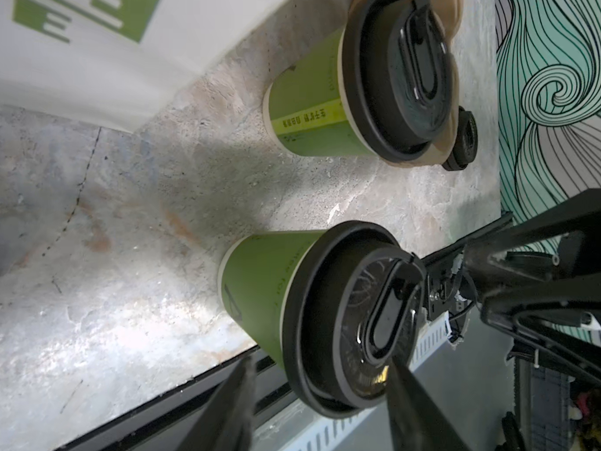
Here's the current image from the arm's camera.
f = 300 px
> Find: distance between gripper tips and the black sip lid near x=396, y=59. (in inches) Just the number.
5.2
